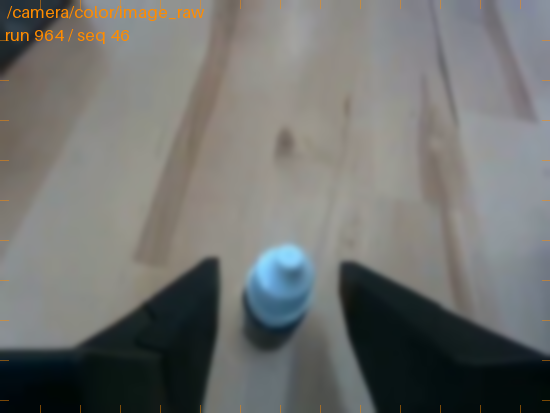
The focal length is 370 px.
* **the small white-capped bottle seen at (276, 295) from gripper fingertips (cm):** 1.0
